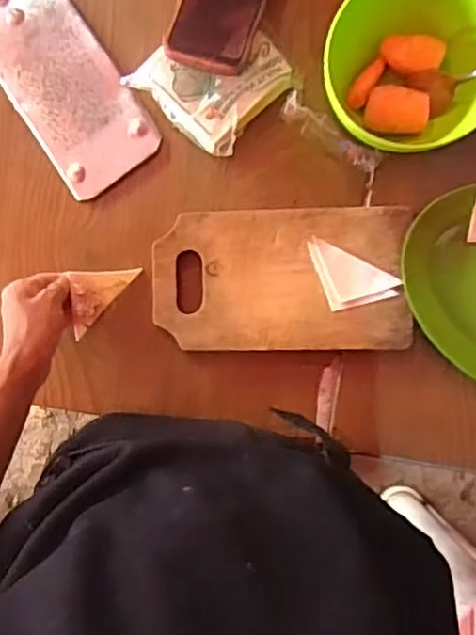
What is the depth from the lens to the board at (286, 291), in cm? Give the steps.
Edge pixels: (151, 278), (398, 274)
Actual span across the view ≈ 24.1 cm
Span in pixels = √((398 − 151)² + (278 − 274)²) = 247 px
Focal length ≈ 640 px
Depth = focal length × actual span ÷ span in pixels = 640 × 24.1 ÷ 247 = 62.4 cm
